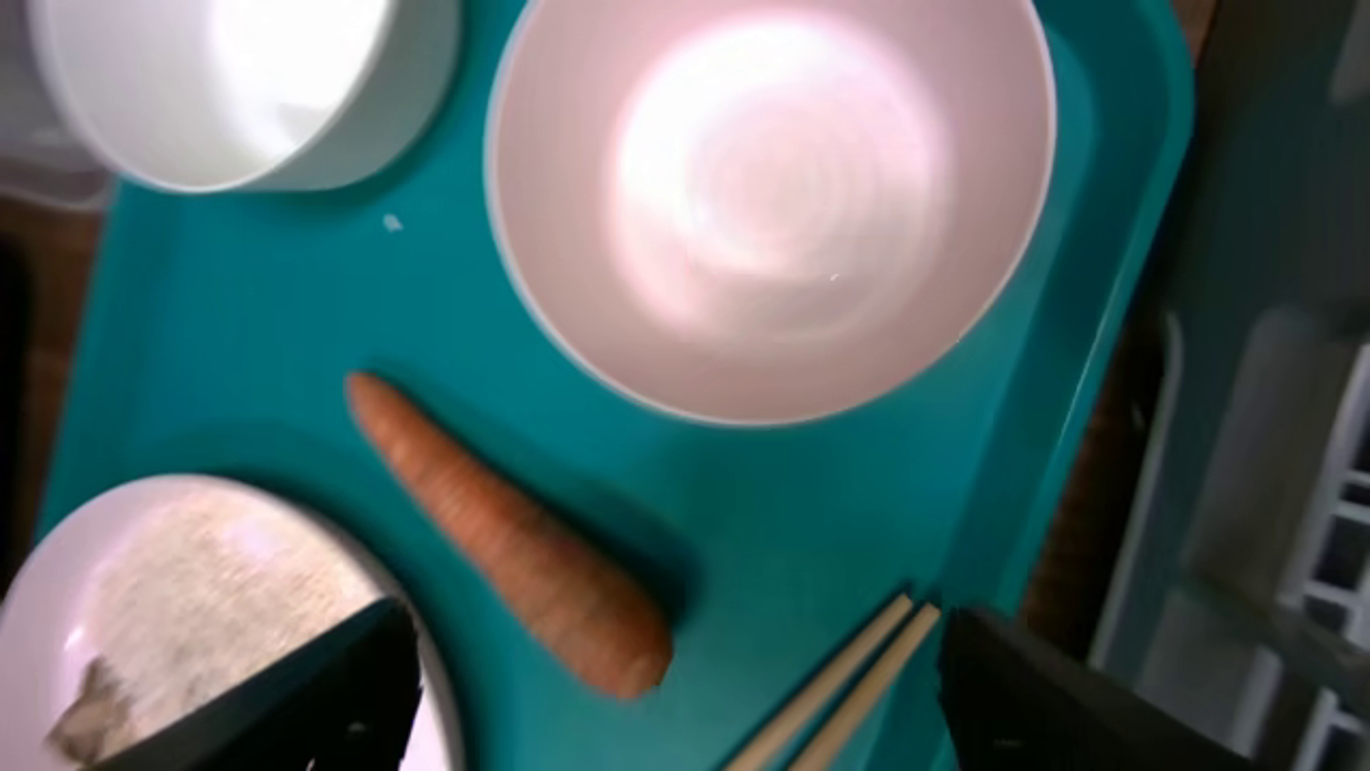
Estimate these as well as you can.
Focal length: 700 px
Looking at this picture, how long is the orange carrot @ (583, 607), in m? Roughly is fine. Tell me briefly.
The span of the orange carrot @ (583, 607) along its longest direction is 0.13 m.
is the orange carrot @ (583, 607) over 0.06 m wide
No.
Could you estimate how far the orange carrot @ (583, 607) is from the camera, in m? Roughly is fine. Tell me briefly.
Along the camera's viewing axis, the orange carrot @ (583, 607) is 0.18 m out.
Between the orange carrot @ (583, 607) and the round white plate @ (50, 645), what's the distance, in m? Roughly is fine. Tell me briefly.
The distance separating the orange carrot @ (583, 607) and the round white plate @ (50, 645) is roughly 0.22 m.
